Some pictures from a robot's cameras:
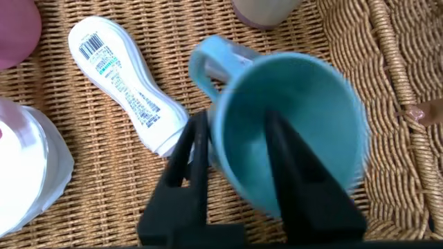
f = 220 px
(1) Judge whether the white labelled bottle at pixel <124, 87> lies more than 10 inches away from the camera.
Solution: no
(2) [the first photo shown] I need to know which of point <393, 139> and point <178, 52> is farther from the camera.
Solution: Point <178, 52> is further.
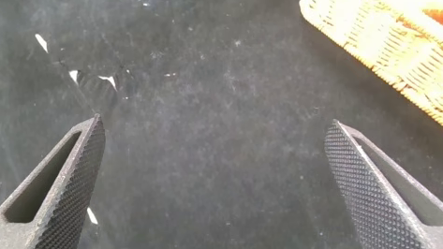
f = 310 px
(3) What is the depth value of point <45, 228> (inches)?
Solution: Maybe 3.1 inches.
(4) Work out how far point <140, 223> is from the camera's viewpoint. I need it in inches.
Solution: 9.3 inches, roughly.
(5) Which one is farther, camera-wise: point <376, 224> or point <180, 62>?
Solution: It's point <180, 62>.
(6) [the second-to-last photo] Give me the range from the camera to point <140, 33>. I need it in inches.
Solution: It's about 8.4 inches away.
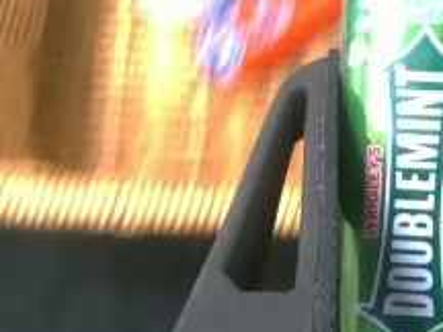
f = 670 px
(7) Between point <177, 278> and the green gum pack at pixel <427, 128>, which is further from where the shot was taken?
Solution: I think point <177, 278>.
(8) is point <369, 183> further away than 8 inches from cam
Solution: no
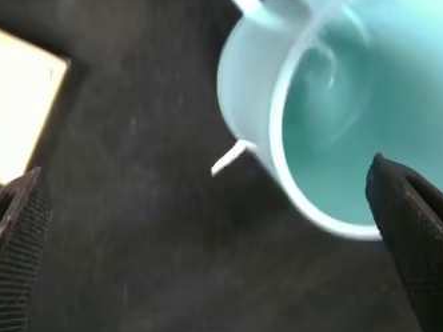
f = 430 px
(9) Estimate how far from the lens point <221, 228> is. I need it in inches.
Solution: It's about 9.1 inches away.
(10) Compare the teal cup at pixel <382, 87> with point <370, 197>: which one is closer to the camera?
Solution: Point <370, 197> sits closer.
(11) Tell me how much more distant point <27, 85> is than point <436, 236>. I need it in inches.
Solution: Point <27, 85> is 3.1 inches farther back.
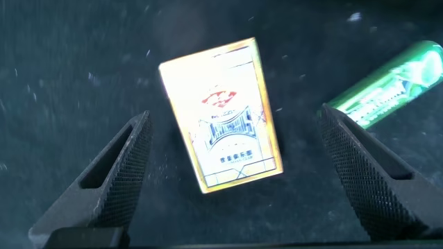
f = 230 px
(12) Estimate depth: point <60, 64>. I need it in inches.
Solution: 5.9 inches from the camera.
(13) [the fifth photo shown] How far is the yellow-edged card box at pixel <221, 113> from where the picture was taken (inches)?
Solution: 5.9 inches, roughly.
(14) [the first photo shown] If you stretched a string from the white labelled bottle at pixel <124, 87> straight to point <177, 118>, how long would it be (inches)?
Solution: Around 1.9 inches.
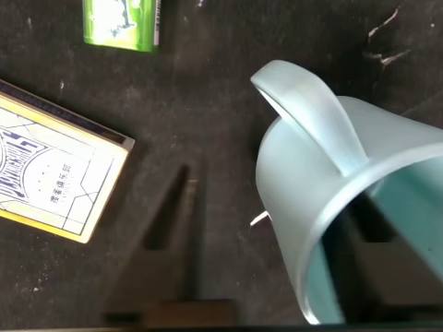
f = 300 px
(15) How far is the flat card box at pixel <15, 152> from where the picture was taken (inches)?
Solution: Roughly 5.5 inches.
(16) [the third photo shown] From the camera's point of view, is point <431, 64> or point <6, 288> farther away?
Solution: That's point <6, 288>.
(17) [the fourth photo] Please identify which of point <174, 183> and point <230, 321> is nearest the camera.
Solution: Point <174, 183> is closest.
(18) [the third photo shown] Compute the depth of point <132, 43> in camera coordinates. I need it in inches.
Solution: Maybe 10.5 inches.
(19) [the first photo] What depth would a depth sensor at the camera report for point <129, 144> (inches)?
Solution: 7.9 inches.
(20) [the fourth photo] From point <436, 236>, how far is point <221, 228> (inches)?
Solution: Straight line: 5.7 inches.
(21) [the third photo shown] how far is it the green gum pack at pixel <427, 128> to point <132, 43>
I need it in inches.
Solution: Around 7.2 inches, point to point.
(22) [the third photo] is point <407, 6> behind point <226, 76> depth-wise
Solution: no
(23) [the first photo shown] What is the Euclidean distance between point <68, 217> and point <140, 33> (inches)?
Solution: It's about 6.9 inches.
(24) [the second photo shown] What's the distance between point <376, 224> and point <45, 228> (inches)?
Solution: ~4.0 inches
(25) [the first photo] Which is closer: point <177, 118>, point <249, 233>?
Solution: Looks like point <177, 118>.
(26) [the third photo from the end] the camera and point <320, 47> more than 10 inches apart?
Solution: no
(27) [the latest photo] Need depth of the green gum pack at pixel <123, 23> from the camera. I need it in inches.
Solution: It's roughly 4.7 inches from the lens.
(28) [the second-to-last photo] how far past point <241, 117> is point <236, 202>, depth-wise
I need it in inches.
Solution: 1.4 inches, approximately.
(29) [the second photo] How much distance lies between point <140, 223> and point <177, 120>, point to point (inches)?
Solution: That's roughly 3.8 inches.
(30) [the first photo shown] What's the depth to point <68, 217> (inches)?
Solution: I'd estimate 7.3 inches.
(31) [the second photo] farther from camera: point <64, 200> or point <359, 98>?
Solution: The more distant is point <359, 98>.
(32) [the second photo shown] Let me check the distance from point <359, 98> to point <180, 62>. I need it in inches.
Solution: Roughly 6.5 inches in a straight line.
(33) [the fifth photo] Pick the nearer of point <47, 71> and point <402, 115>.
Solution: Point <47, 71>, it seems.
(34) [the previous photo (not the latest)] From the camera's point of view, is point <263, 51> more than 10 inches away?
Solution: no
